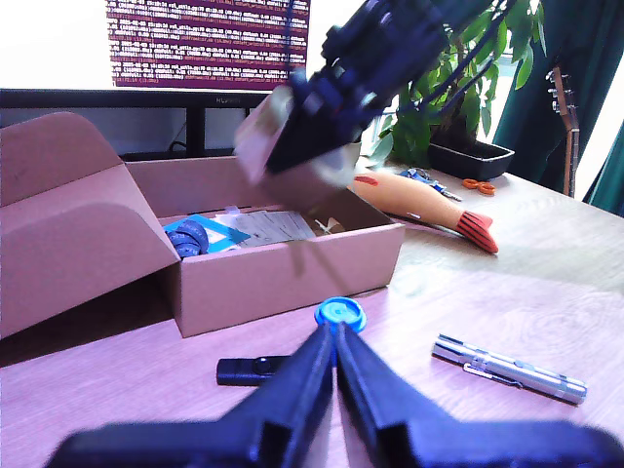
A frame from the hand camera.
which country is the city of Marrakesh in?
Morocco
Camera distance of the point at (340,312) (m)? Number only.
0.311
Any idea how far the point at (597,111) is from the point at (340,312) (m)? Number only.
1.083
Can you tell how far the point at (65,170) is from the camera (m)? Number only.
0.414
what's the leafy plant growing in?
a dark rectangular pot
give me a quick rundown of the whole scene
A tabletop with an open cardboard box holding some blue items and papers, and a few small objects in front of it, including a silver metal cylinder and a round blue piece near the dark gripper jaws. A second dark robot arm, blurred, is over the box with something pale. A screen showing rows of text, a leafy plant and the neck of a stringed instrument are in the background.
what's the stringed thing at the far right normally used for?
It's for playing music.
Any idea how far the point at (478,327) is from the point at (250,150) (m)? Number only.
0.251
